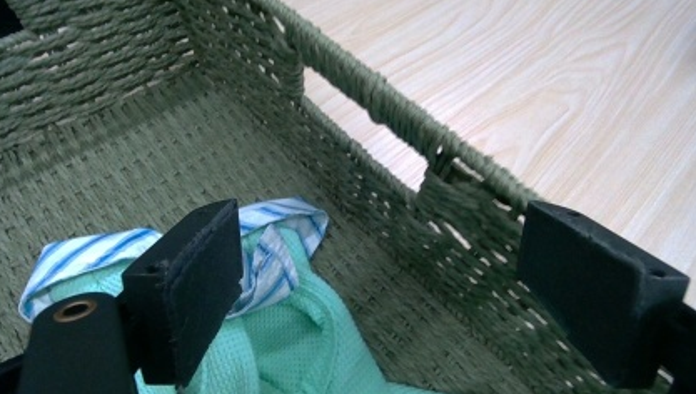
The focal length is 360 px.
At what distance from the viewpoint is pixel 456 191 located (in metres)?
0.13

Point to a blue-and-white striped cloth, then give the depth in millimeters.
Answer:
[271, 239], 168 millimeters

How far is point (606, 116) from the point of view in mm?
298

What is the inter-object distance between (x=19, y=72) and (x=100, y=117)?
0.05 meters

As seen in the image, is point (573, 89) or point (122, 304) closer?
point (122, 304)

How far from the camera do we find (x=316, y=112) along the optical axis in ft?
0.61

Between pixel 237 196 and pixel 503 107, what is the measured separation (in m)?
0.22

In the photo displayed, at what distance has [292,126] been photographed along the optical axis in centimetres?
21.9

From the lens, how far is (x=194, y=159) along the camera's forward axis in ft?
0.82

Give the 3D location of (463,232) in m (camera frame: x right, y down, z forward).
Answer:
(0.046, 0.015, 0.146)

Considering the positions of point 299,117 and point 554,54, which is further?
point 554,54

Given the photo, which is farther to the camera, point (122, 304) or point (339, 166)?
point (339, 166)

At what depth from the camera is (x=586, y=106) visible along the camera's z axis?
30.3cm

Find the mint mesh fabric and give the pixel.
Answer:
(329,348)

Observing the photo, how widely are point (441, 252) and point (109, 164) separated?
0.745 ft

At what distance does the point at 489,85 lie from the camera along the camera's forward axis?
311 millimetres

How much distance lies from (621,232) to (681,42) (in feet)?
0.85

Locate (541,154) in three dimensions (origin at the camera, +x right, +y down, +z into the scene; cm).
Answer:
(14.7, -3.2, 27.3)

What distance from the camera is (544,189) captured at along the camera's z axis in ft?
0.84
